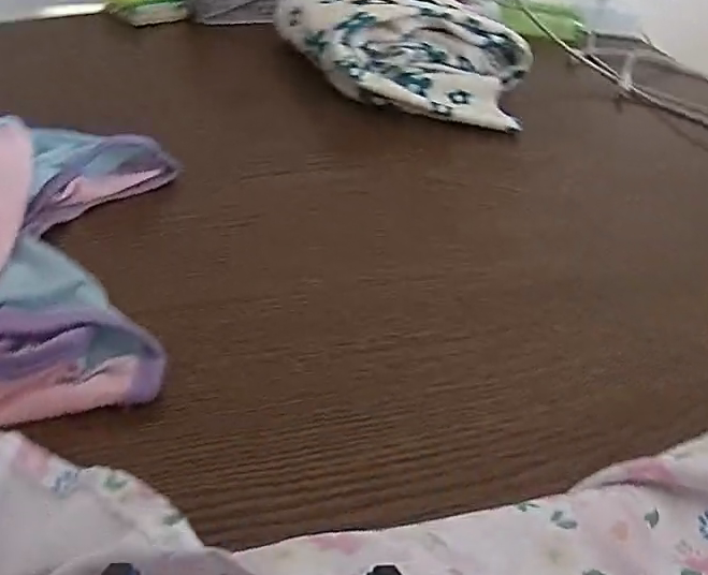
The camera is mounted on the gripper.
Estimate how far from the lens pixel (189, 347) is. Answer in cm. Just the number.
28.6
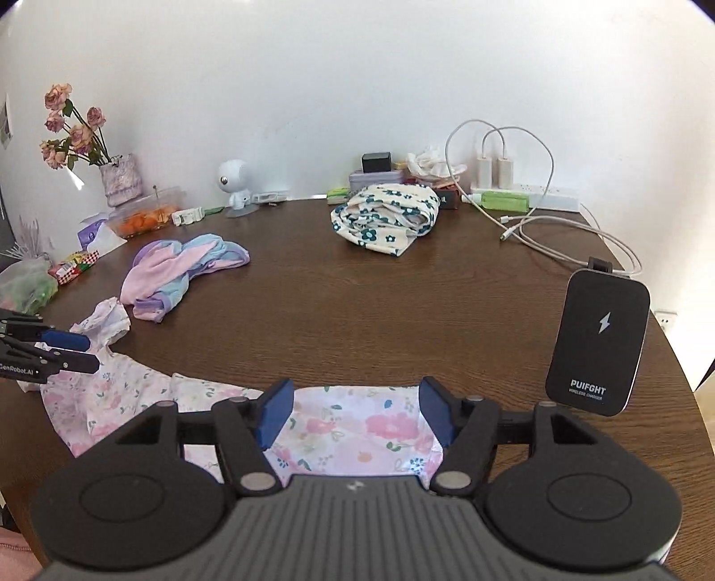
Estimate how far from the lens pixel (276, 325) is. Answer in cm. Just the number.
33.7
